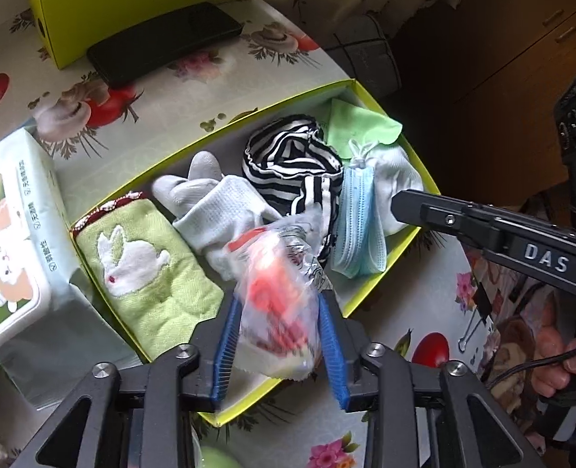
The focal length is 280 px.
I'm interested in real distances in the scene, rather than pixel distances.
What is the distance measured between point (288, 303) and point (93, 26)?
29.9 cm

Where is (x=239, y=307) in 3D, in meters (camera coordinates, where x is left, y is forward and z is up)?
(0.018, 0.100, -0.027)

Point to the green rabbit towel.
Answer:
(148, 268)

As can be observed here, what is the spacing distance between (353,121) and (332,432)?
0.293m

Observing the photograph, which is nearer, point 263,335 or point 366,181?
point 263,335

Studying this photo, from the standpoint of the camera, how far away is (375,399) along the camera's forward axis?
64 millimetres

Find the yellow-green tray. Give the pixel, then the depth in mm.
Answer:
(366, 290), 195 mm

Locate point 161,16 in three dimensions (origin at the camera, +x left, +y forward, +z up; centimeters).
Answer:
(13.7, 21.2, 24.1)

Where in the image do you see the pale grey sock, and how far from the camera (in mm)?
[224,214], 153 mm

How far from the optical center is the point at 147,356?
12.9 centimetres

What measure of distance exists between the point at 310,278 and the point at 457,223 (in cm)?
8.1

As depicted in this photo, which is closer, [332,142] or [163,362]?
[163,362]

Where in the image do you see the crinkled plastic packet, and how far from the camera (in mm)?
(278, 286), 103 mm

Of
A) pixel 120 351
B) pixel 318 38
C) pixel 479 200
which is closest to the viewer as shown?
pixel 120 351

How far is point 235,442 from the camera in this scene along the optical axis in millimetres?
164

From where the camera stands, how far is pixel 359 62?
546 millimetres

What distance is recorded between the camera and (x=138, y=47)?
7.72 inches

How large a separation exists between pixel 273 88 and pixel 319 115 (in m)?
0.054

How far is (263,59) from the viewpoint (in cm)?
25.6

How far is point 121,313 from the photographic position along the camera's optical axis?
0.125 m

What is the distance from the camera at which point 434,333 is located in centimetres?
25.6
